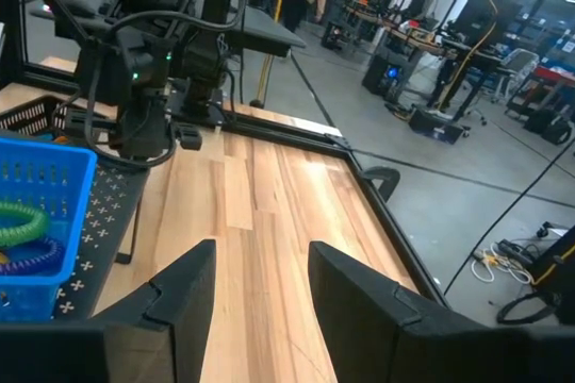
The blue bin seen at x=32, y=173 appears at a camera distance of 9.0 inches.
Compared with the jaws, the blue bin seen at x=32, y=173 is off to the left.
